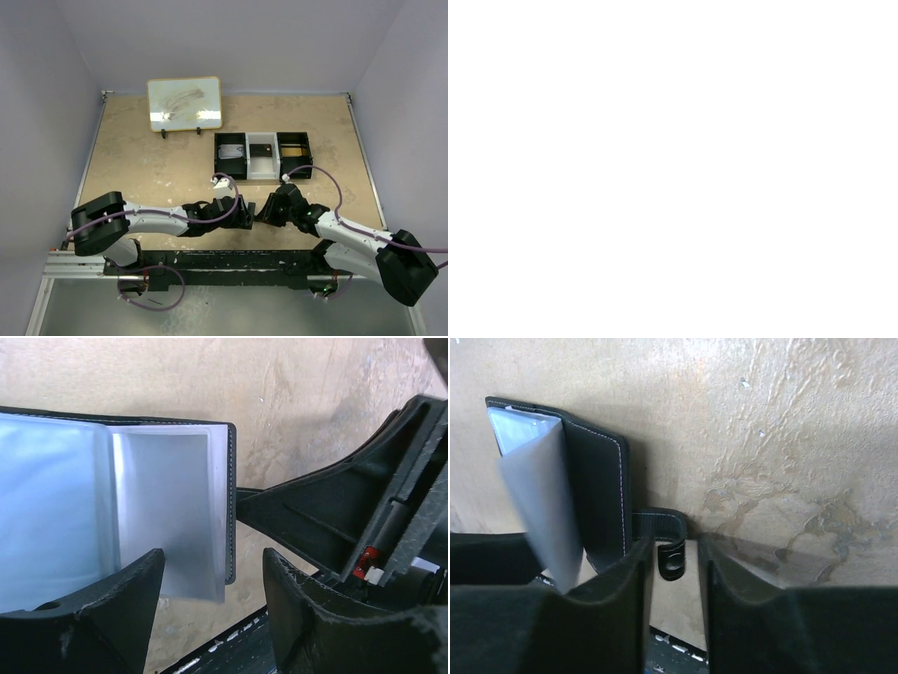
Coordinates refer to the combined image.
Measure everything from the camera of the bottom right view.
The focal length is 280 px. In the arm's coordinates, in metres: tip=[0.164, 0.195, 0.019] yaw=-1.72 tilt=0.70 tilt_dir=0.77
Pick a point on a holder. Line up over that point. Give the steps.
Holder: pixel (594, 492)
Going straight down, the gripper lands at: (676, 538)
Offset right in the picture ≈ -0.049 m
Offset up in the picture ≈ 0.020 m
Picture right, in the arm's axes = (cos(yaw), sin(yaw)) = (cos(-1.72), sin(-1.72)) = (-0.149, -0.989)
Picture up, in the arm's axes = (-sin(yaw), cos(yaw)) = (0.989, -0.149)
Move = offset right × picture right + offset up × picture up = -0.049 × (-0.149, -0.989) + 0.020 × (0.989, -0.149) = (0.027, 0.045) m
Target = tip + move = (0.164, 0.195) + (0.027, 0.045) = (0.191, 0.240) m
Distance to move = √(0.027² + 0.045²) = 0.052 m
Lined up to begin with (within 0.02 m)? 0.052 ≥ 0.02, so no
